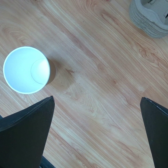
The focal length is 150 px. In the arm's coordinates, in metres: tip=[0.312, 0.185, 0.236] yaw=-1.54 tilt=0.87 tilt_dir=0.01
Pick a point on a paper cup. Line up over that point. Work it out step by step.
Paper cup: at (25, 70)
Going straight down, the gripper lands at: (96, 89)
Offset right in the picture ≈ -0.164 m
Offset up in the picture ≈ 0.048 m
Picture right, in the arm's axes = (cos(yaw), sin(yaw)) = (cos(-1.54), sin(-1.54)) = (0.031, -1.000)
Picture up, in the arm's axes = (-sin(yaw), cos(yaw)) = (1.000, 0.031)
Move = offset right × picture right + offset up × picture up = -0.164 × (0.031, -1.000) + 0.048 × (1.000, 0.031) = (0.043, 0.165) m
New position = tip + move = (0.312, 0.185) + (0.043, 0.165) = (0.355, 0.350) m
Distance to move = √(0.043² + 0.165²) = 0.171 m
Lined up before the move (within 0.02 m)? 0.171 ≥ 0.02, so no
